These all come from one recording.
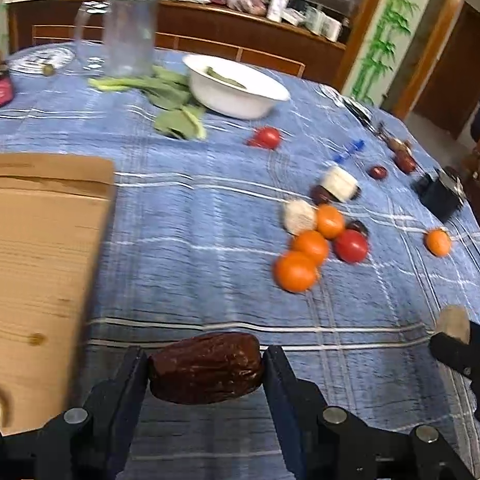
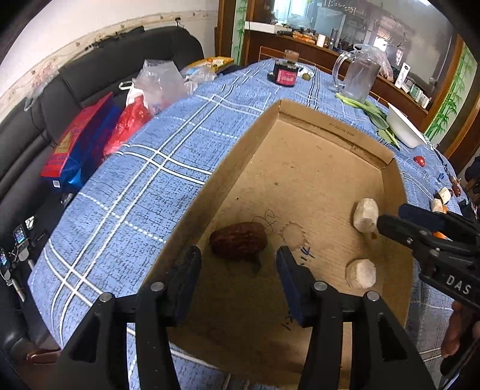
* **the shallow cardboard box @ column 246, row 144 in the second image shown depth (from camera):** 18.7 cm
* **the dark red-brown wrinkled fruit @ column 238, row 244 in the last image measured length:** 4.5 cm
